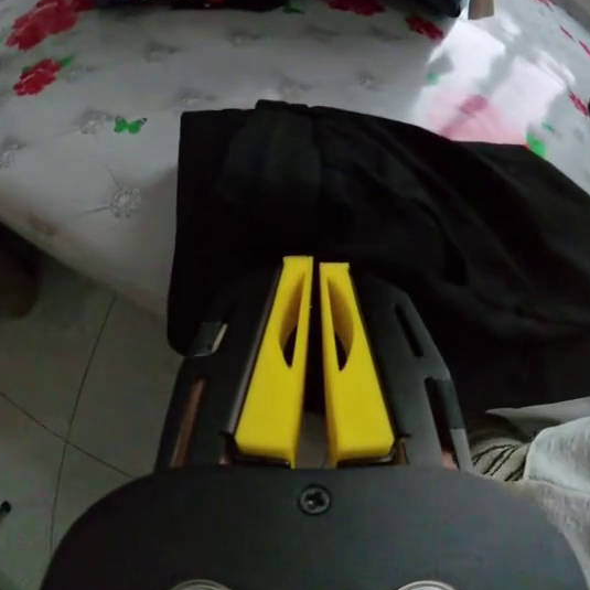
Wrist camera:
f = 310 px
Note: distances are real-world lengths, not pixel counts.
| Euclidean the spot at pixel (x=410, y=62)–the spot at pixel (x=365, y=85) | 146 mm. |
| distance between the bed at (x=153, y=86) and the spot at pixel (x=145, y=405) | 1221 mm. |
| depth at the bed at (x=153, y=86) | 361 mm. |
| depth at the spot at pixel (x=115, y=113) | 343 mm. |
